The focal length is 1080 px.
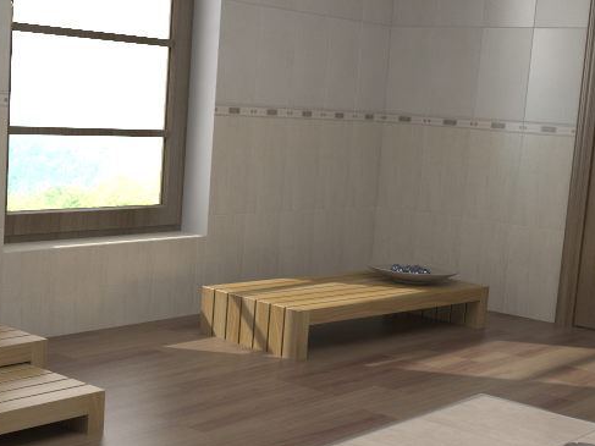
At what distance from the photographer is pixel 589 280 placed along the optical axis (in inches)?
231

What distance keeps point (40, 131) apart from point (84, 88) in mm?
329

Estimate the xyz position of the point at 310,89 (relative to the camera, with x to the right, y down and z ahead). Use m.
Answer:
(0.07, -0.73, 6.01)

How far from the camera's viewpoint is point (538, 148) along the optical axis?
6.00 meters

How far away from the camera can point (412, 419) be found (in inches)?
154

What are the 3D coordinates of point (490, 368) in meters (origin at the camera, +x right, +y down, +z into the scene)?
(0.84, 0.64, 4.81)

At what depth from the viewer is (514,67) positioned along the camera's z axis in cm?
607

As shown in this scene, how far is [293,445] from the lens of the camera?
351 cm

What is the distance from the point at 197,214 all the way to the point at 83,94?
2.97 ft

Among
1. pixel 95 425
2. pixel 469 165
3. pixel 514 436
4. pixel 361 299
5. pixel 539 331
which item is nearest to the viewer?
pixel 95 425

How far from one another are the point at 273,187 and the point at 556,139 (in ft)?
5.04

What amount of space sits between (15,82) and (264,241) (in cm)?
174

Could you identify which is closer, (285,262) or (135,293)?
(135,293)

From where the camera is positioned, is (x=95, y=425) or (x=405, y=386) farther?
(x=405, y=386)

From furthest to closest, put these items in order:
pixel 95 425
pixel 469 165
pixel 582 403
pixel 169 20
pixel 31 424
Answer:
1. pixel 469 165
2. pixel 169 20
3. pixel 582 403
4. pixel 95 425
5. pixel 31 424

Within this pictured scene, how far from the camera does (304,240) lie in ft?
20.1

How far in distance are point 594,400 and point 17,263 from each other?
2.44 metres

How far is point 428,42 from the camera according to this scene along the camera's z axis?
6.39 metres

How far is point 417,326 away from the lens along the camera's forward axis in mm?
5602

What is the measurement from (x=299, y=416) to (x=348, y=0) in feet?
9.97

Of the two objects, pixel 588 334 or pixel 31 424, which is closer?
pixel 31 424

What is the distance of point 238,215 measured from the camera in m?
5.66

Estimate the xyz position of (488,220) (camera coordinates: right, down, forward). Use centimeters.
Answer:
(107, -1, 620)
